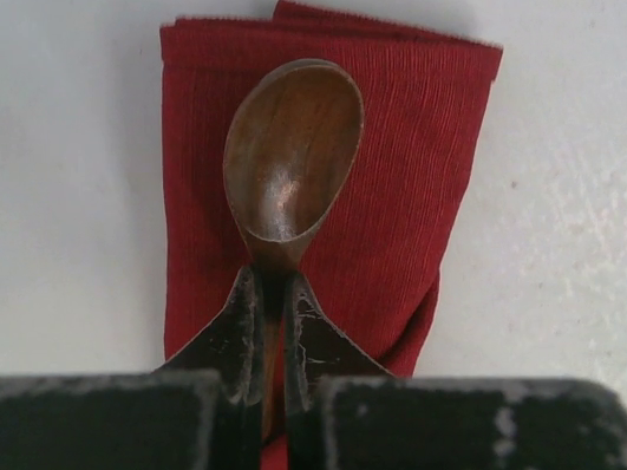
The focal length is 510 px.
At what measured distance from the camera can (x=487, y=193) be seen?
166 millimetres

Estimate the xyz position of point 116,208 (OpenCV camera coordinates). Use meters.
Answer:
(-0.073, -0.010, 0.182)

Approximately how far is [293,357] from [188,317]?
0.087 m

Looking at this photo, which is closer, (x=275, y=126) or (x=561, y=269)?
(x=275, y=126)

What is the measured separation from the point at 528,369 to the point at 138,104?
0.167m

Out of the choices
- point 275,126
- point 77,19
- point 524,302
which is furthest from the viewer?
point 524,302

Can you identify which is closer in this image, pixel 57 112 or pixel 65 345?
pixel 57 112

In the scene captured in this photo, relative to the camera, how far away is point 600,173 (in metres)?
0.159

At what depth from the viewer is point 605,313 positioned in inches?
7.01

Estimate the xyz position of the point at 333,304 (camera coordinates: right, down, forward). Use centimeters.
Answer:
(0.6, 2.1, 15.7)

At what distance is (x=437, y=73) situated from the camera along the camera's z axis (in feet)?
0.430

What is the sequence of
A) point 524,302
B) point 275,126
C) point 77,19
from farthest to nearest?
point 524,302 > point 77,19 > point 275,126

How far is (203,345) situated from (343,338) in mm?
25

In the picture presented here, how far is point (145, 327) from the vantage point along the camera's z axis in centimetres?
20.2

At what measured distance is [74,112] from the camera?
170 mm

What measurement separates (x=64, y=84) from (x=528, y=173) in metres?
0.155

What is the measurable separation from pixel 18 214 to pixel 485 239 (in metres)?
0.171

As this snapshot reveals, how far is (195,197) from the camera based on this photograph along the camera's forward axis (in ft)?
0.475

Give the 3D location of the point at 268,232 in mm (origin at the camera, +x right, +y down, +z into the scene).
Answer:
(-11, -1, 126)

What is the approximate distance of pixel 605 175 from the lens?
0.524ft

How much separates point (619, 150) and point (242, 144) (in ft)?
0.377

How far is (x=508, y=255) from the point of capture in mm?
173

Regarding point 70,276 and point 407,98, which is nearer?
point 407,98
